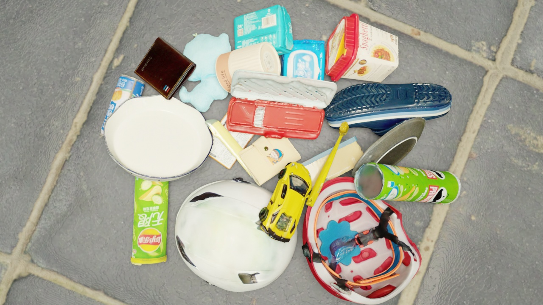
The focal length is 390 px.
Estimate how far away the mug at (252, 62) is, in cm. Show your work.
Edge pixels: (216, 76), (278, 55)
True size across the line of sight ≈ 13.3 cm
Size in pixels = √((278 − 216)² + (76 − 55)²) = 65 px
Depth = focal length × true size ÷ size in pixels = 390 × 13.3 ÷ 65 = 79.8 cm
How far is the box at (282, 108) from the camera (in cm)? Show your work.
Edge pixels: (231, 83), (333, 97)
True size across the line of sight ≈ 20.6 cm
Size in pixels = √((333 − 231)² + (97 − 83)²) = 103 px
Depth = focal length × true size ÷ size in pixels = 390 × 20.6 ÷ 103 = 78.0 cm
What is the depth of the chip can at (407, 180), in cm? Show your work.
Edge pixels: (353, 179), (460, 186)
True size across the line of sight ≈ 21.0 cm
Size in pixels = √((460 − 353)² + (186 − 179)²) = 107 px
Depth = focal length × true size ÷ size in pixels = 390 × 21.0 ÷ 107 = 76.5 cm
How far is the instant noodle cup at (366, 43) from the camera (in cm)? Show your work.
Edge pixels: (325, 47), (398, 47)
True size across the line of sight ≈ 15.1 cm
Size in pixels = 398 − 325 = 73 px
Depth = focal length × true size ÷ size in pixels = 390 × 15.1 ÷ 73 = 80.7 cm
